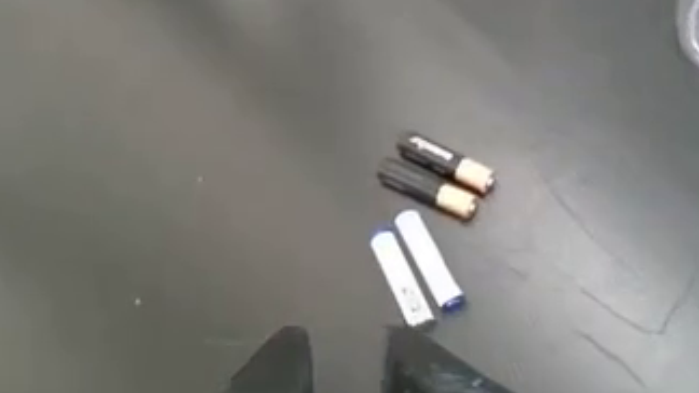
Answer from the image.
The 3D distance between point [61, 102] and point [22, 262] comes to 3.6 in.
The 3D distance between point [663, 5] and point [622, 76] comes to 1.4 in.
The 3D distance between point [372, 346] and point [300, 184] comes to 3.2 in.
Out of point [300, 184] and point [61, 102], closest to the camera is point [300, 184].
